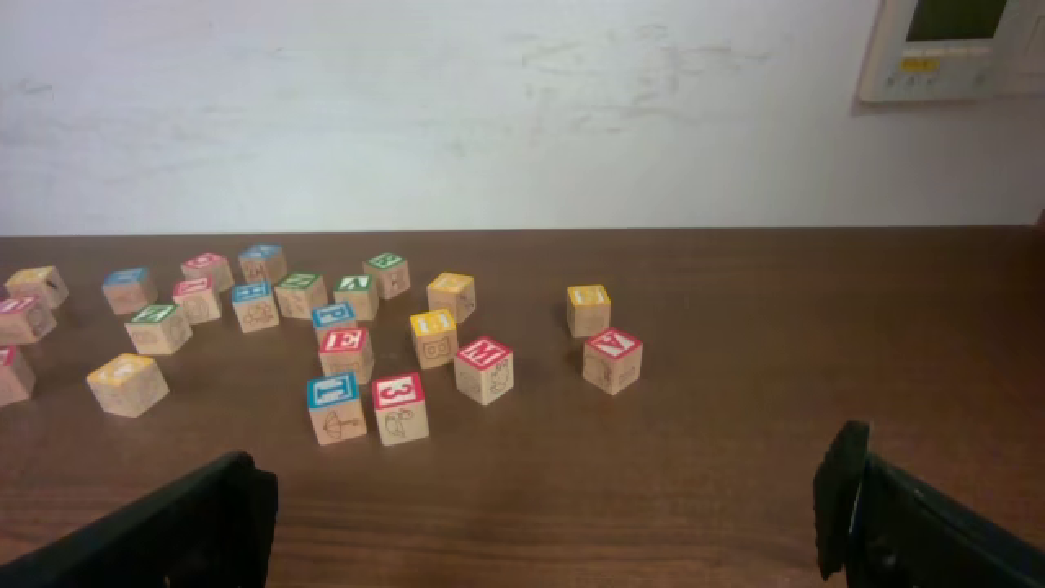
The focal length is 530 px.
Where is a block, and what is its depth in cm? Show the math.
Position in the image: (400, 407)
Edge pixels: (394, 378), (406, 442)
Apparent size = sqrt((406 - 394)^2 + (442 - 378)^2) = 65 px
Real size ≈ 4.1 cm
Distance from the camera = focal length * real size / apparent size = 530 * 4.1 / 65 = 33.4 cm
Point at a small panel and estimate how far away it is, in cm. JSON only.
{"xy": [946, 48], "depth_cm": 51.3}
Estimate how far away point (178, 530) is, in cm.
7.3
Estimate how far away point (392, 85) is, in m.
0.55
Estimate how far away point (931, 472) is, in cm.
30.3
